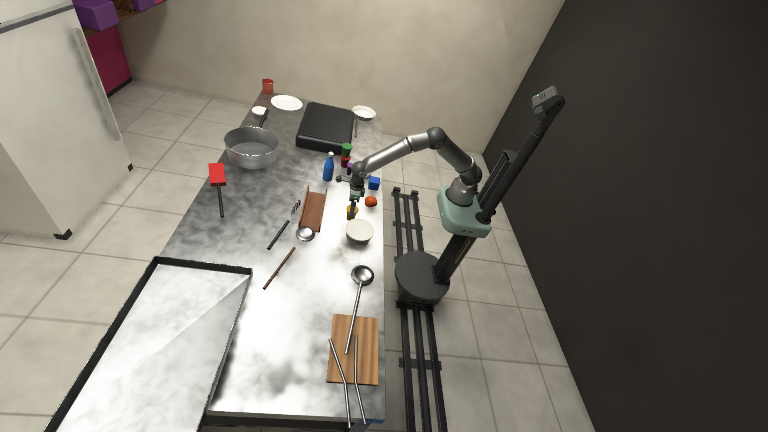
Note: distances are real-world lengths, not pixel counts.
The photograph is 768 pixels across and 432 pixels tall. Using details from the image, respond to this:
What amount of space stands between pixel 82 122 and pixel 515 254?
11.476ft

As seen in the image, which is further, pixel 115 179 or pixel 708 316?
pixel 115 179

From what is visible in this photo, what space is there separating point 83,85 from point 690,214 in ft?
12.009

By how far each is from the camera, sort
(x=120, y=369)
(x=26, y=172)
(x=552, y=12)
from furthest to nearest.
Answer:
(x=552, y=12), (x=26, y=172), (x=120, y=369)

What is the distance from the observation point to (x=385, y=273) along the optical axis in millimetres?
2532

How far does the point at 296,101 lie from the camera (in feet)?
7.741

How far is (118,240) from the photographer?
2.185 m

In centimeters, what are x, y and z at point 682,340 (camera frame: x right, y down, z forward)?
(155.0, 64.7, 165.9)

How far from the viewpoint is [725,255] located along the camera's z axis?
1.541 metres

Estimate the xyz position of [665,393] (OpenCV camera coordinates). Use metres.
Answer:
(1.494, 0.942, 1.696)

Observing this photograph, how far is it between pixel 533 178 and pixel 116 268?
3417mm

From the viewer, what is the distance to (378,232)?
1.645 meters

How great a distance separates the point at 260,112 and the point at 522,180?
2.554 metres

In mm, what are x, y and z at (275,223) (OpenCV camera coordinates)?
(-517, 36, 1523)

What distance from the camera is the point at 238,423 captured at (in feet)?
4.189

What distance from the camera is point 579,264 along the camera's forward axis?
239.3 cm

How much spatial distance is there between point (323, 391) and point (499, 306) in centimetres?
189.0

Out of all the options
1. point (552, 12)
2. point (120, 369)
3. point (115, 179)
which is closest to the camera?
point (120, 369)

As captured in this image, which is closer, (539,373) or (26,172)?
(26,172)

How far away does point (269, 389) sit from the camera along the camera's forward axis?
103.5cm

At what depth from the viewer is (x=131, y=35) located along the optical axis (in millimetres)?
3244

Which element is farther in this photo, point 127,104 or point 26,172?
point 127,104

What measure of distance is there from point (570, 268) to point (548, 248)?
0.998 feet
